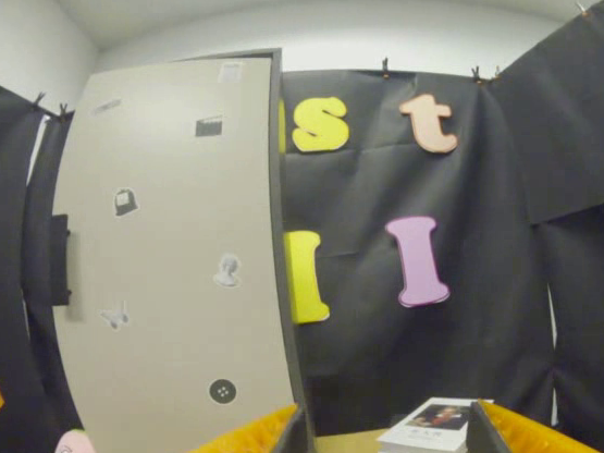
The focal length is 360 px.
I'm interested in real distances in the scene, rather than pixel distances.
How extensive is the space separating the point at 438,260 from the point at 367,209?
0.259 m

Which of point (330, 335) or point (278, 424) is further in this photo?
point (330, 335)

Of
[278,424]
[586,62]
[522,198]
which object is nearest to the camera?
[278,424]

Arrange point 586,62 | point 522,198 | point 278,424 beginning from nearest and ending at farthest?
point 278,424 → point 586,62 → point 522,198

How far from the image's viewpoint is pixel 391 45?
3.859 feet

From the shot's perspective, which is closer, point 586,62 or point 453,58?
point 586,62

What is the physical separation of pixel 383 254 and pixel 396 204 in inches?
6.70

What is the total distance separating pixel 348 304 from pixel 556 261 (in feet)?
1.989

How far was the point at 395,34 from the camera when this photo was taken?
3.946 ft

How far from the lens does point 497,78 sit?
0.932 metres

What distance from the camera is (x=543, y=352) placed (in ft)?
2.466

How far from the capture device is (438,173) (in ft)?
3.108

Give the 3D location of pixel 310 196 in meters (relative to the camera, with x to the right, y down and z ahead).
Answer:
(0.024, -0.100, 1.026)

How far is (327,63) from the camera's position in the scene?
1.191m

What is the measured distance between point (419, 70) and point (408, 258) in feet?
2.560

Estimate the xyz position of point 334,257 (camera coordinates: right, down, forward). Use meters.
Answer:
(0.092, 0.099, 0.975)

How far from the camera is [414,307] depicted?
867mm

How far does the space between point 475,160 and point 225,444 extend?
3.382 ft

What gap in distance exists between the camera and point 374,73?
1.110 m

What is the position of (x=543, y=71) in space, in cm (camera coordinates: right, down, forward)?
(64.9, -55.4, 73.8)

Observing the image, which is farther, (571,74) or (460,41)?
(460,41)

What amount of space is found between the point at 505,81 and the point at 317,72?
25.10 inches

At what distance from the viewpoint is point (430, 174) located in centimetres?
95.8
